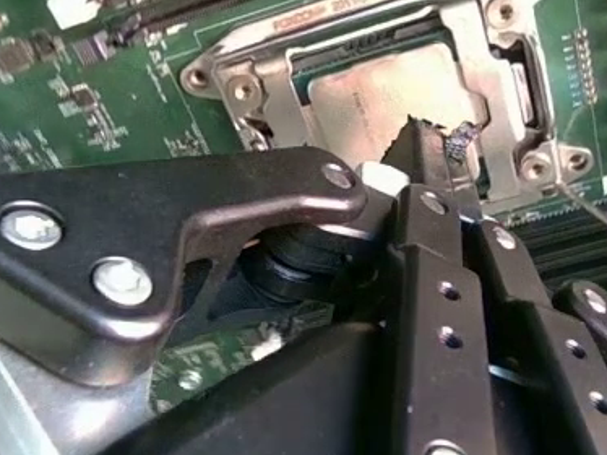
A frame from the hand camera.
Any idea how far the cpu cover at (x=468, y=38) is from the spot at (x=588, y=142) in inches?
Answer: 2.0 inches.
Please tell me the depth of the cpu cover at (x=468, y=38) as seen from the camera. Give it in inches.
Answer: 6.1 inches.
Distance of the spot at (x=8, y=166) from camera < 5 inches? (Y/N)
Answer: N.
